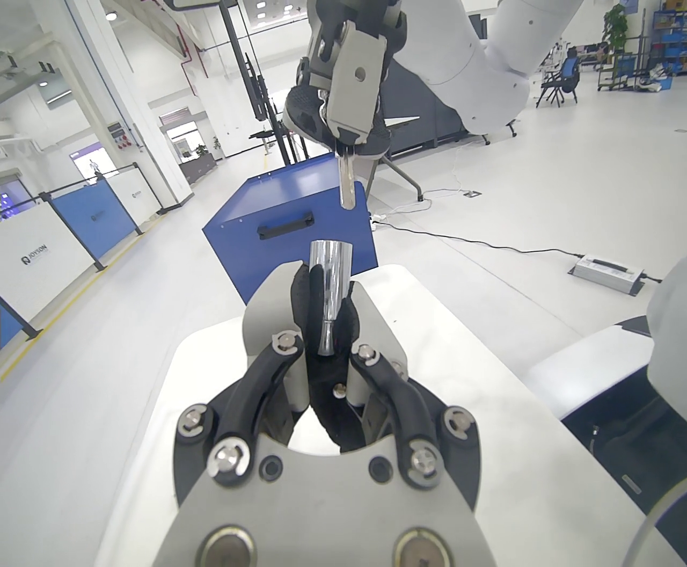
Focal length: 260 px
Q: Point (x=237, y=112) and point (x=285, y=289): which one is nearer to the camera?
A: point (x=285, y=289)
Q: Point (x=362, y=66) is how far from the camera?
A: 0.117m
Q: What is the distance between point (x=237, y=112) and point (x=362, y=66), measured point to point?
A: 7.188m
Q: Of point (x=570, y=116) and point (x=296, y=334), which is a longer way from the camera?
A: point (x=570, y=116)
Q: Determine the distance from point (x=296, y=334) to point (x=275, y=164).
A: 6.116m
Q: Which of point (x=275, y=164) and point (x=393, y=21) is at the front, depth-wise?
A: point (x=393, y=21)
